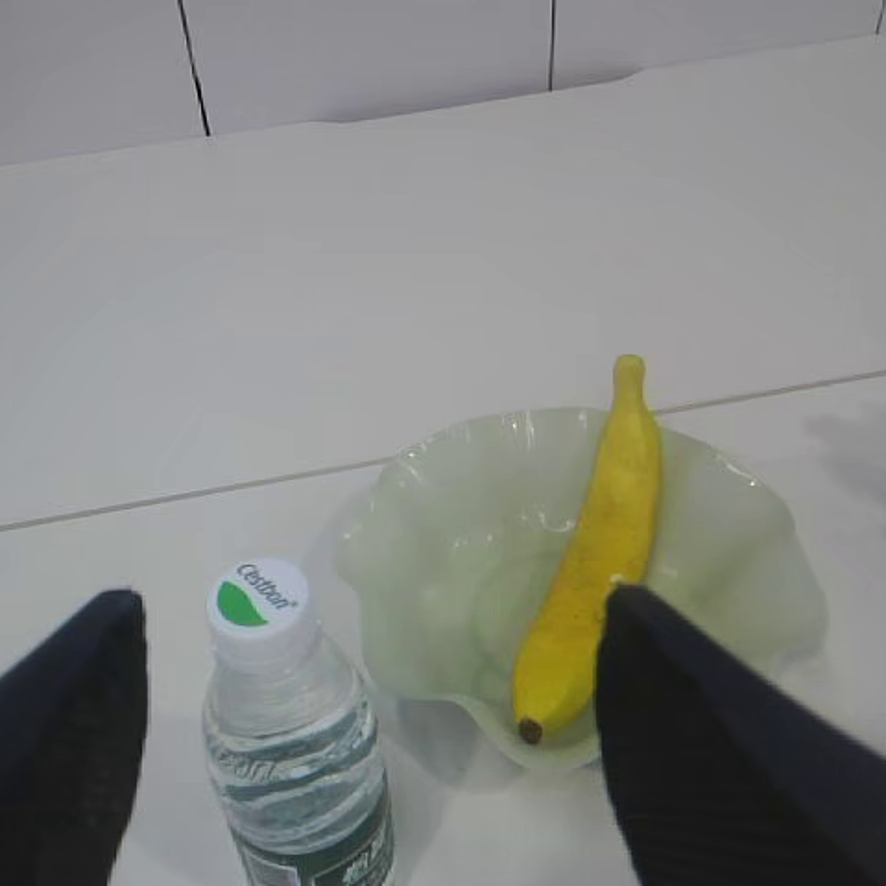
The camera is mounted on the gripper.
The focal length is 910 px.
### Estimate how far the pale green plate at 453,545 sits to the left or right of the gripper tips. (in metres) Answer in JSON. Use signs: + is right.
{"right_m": 0.049}

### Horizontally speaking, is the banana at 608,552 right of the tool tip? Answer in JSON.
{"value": true}

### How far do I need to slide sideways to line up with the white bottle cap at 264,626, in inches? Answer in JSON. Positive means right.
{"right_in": -1.1}

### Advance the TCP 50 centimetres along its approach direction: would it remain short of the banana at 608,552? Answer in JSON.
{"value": false}

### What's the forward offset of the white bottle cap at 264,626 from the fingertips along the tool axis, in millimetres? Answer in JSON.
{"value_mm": 113}

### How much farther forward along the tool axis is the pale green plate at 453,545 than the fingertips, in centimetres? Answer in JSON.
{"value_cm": 33.2}

